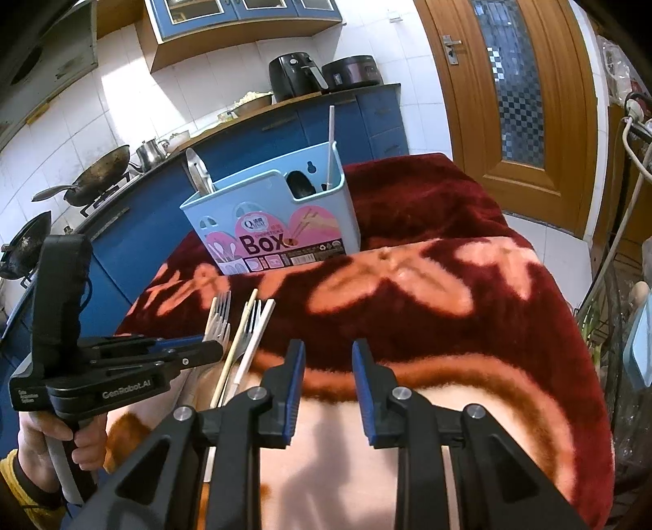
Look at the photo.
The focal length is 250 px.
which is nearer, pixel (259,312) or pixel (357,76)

pixel (259,312)

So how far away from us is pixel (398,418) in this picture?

7.2 cm

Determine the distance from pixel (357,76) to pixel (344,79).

7.1 cm

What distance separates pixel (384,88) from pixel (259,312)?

140.1 cm

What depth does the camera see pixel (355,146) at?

104.3 cm

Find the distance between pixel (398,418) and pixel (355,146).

119.5 cm

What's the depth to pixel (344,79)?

100.7 cm

